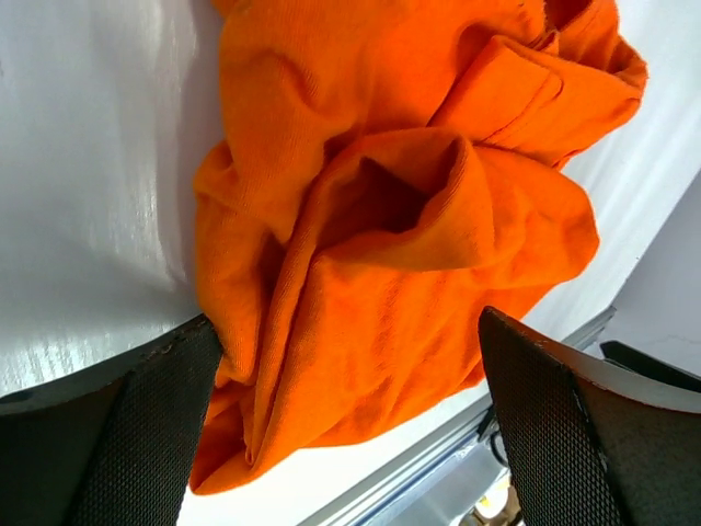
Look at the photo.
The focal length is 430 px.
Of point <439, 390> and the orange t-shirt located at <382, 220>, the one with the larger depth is point <439, 390>.
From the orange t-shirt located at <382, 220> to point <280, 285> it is 4 cm.
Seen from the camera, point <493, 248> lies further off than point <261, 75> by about 5 cm.
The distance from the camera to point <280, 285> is 13 cm.
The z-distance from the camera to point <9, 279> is 10 cm.
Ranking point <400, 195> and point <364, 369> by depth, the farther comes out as point <364, 369>.
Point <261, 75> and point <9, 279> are 8 cm apart.
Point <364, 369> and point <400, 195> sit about 8 cm from each other.
